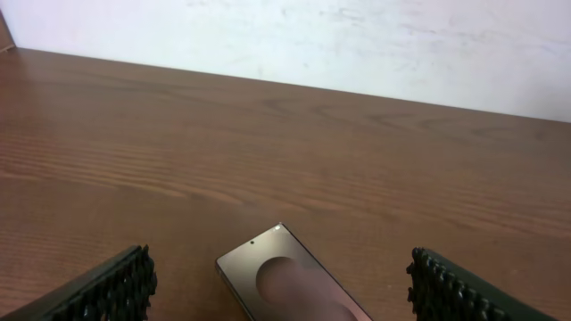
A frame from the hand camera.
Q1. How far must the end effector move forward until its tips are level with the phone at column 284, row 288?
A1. about 10.3 centimetres

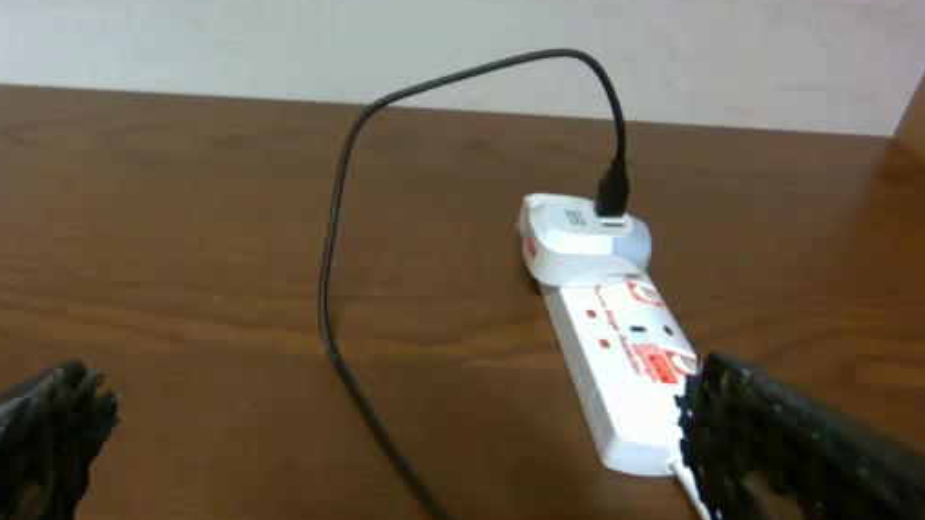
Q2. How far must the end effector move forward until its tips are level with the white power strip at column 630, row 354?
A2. about 16.8 centimetres

